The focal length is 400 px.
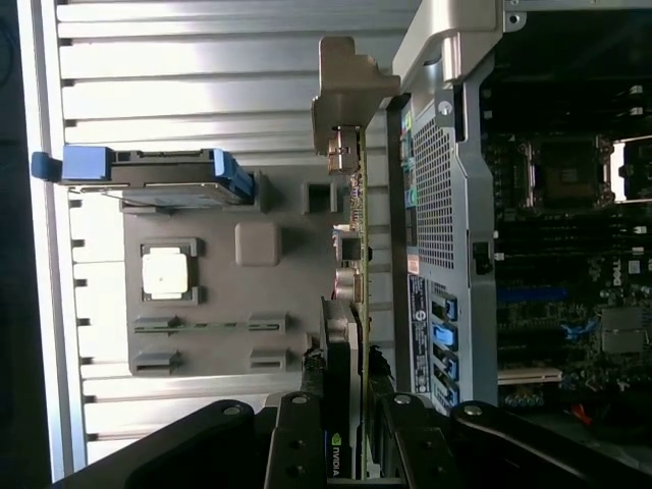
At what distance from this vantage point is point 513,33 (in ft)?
0.808

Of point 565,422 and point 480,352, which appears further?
point 565,422

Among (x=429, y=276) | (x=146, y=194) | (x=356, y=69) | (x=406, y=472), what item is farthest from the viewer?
(x=429, y=276)

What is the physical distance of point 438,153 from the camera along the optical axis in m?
0.293

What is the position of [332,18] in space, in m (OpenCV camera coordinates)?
(0.008, -0.233, 0.402)

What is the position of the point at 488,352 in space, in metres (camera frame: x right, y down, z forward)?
(0.101, 0.064, 0.247)

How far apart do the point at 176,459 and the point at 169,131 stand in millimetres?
382

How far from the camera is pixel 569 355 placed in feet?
1.325

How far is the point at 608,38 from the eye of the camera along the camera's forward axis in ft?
0.994

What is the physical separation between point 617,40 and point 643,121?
13.2cm

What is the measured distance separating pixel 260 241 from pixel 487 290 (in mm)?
146

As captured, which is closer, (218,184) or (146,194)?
(218,184)

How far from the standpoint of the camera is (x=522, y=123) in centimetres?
39.3

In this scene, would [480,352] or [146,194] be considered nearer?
[480,352]

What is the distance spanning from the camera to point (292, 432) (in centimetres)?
8.9

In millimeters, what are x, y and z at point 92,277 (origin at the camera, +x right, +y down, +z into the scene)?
(-237, 29, 405)

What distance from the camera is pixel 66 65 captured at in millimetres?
399

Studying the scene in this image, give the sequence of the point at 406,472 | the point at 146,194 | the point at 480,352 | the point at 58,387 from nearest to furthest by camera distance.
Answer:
the point at 406,472, the point at 480,352, the point at 146,194, the point at 58,387

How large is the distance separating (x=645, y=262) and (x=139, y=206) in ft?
1.633

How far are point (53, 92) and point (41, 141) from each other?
5.1 centimetres

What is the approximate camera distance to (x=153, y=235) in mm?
397

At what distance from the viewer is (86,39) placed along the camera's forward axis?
0.400 metres
